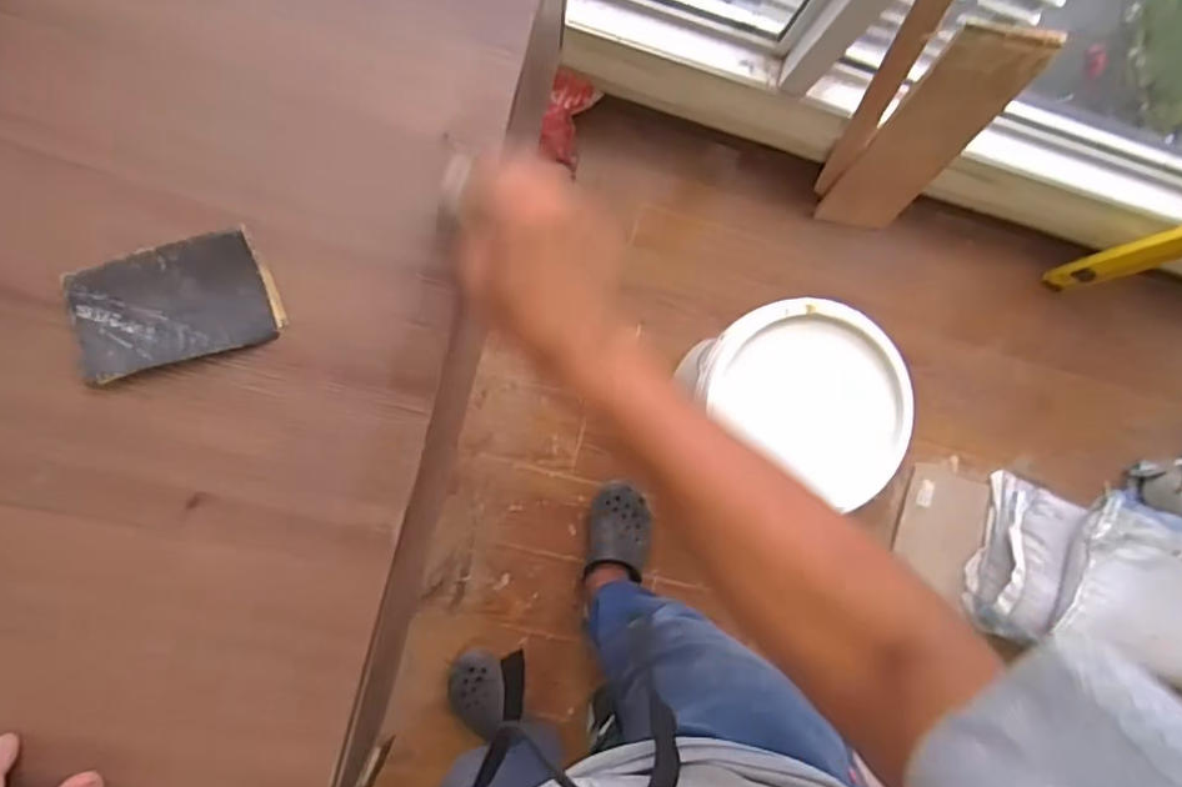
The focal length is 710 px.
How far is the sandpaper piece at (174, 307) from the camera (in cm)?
43.7
